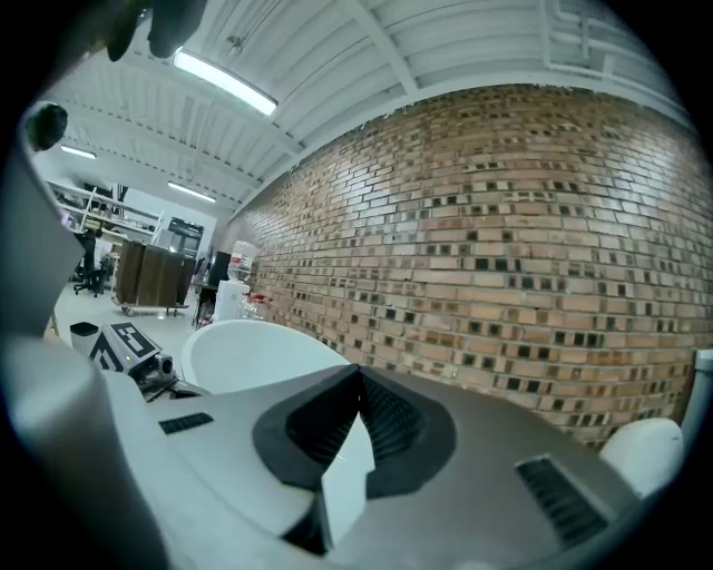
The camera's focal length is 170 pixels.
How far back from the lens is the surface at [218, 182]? ~309.7 cm
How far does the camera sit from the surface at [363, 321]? ~82.6 cm
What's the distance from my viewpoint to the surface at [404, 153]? ~86.2 cm
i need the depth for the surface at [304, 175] ~160.0 cm
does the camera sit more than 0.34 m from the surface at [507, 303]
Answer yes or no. yes
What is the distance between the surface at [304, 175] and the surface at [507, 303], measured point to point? ~200.3 cm
